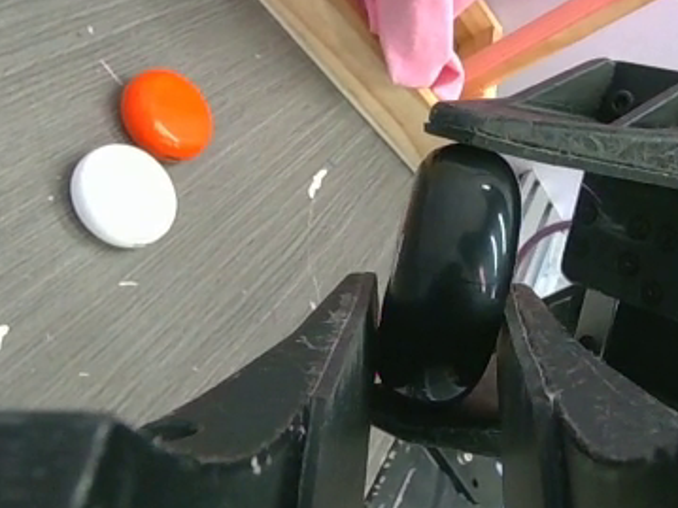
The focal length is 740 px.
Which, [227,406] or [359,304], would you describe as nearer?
[227,406]

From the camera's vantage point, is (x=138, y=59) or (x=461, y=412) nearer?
(x=461, y=412)

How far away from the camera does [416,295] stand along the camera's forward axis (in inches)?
5.05

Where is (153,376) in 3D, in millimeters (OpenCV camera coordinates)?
(-82, 55, 350)

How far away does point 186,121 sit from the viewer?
1.284 ft

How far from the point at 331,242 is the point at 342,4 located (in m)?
0.164

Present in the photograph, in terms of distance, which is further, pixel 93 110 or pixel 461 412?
pixel 93 110

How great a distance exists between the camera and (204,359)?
0.375 meters

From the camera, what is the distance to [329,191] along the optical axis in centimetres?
50.0

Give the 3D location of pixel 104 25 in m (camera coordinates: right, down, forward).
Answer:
(-0.122, -0.120, 0.400)

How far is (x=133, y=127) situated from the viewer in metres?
0.378

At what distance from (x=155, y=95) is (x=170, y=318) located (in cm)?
11.2

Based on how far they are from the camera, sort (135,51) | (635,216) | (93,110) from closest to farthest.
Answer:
(635,216) → (93,110) → (135,51)

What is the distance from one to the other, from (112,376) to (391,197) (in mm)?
278

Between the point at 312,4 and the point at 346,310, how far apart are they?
42.6 centimetres

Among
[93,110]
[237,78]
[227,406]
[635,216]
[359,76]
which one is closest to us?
[227,406]

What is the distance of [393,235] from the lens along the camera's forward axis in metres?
0.540

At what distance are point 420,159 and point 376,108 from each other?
0.185 feet

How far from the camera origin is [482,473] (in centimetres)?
50.3

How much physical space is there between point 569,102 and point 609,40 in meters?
0.596

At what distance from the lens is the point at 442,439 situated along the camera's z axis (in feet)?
0.454

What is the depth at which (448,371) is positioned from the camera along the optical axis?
0.431 ft

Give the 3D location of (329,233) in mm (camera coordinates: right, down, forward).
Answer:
(-5, -14, 484)
